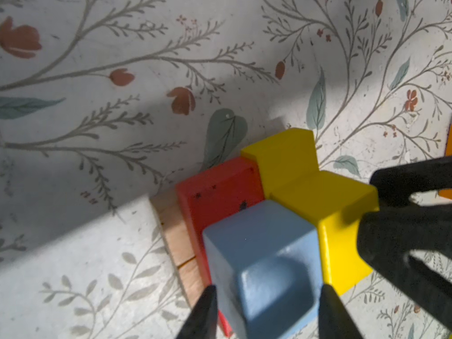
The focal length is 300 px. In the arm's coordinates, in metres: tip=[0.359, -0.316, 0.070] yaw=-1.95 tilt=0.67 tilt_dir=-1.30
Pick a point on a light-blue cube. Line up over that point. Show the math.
Light-blue cube: at (262, 247)
Where the gripper would land: (265, 305)
Error right in the picture ≈ -0.002 m
Error up in the picture ≈ 0.019 m
Picture right, in the arm's axes = (cos(yaw), sin(yaw)) = (cos(-1.95), sin(-1.95)) = (-0.370, -0.929)
Picture up, in the arm's axes = (-sin(yaw), cos(yaw)) = (0.929, -0.370)
Move = error right · picture right + error up · picture up = -0.002 · (-0.370, -0.929) + 0.019 · (0.929, -0.370) = (0.018, -0.005) m
New position = tip + move = (0.359, -0.316) + (0.018, -0.005) = (0.377, -0.321) m
Length of the move = √(0.018² + (-0.005)²) = 0.019 m
Lined up before the move (within 0.02 m)? 0.019 < 0.02, so yes
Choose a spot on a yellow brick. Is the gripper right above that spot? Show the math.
Yellow brick: at (283, 154)
Where the gripper would land: (265, 305)
Error right in the picture ≈ 0.024 m
Error up in the picture ≈ 0.040 m
Picture right, in the arm's axes = (cos(yaw), sin(yaw)) = (cos(-1.95), sin(-1.95)) = (-0.370, -0.929)
Picture up, in the arm's axes = (-sin(yaw), cos(yaw)) = (0.929, -0.370)
Move = error right · picture right + error up · picture up = 0.024 · (-0.370, -0.929) + 0.040 · (0.929, -0.370) = (0.028, -0.037) m
New position = tip + move = (0.359, -0.316) + (0.028, -0.037) = (0.387, -0.353) m
Length of the move = √(0.028² + (-0.037)²) = 0.046 m
Lined up (within 0.02 m)? 0.046 ≥ 0.02, so no
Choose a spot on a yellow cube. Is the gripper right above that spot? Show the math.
Yellow cube: at (325, 196)
Where the gripper would land: (265, 305)
Error right in the picture ≈ 0.028 m
Error up in the picture ≈ 0.026 m
Picture right, in the arm's axes = (cos(yaw), sin(yaw)) = (cos(-1.95), sin(-1.95)) = (-0.370, -0.929)
Picture up, in the arm's axes = (-sin(yaw), cos(yaw)) = (0.929, -0.370)
Move = error right · picture right + error up · picture up = 0.028 · (-0.370, -0.929) + 0.026 · (0.929, -0.370) = (0.014, -0.036) m
New position = tip + move = (0.359, -0.316) + (0.014, -0.036) = (0.373, -0.352) m
Length of the move = √(0.014² + (-0.036)²) = 0.039 m
Lined up (within 0.02 m)? 0.039 ≥ 0.02, so no
